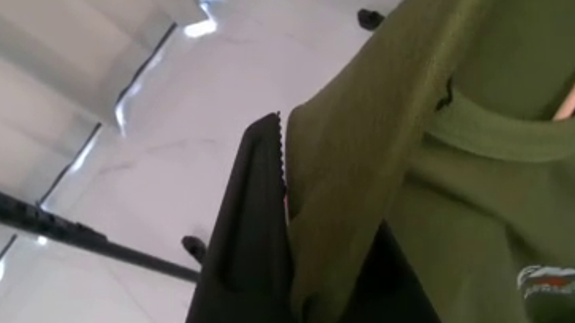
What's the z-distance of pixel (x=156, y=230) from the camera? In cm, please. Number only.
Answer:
134.0
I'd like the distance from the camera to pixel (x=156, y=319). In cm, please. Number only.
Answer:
123.7
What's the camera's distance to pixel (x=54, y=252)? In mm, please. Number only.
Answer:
1446
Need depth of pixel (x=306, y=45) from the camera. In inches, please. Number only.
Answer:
54.0
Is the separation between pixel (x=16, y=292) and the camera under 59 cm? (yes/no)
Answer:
No.
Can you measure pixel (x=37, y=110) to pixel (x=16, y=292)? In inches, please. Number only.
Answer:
21.2
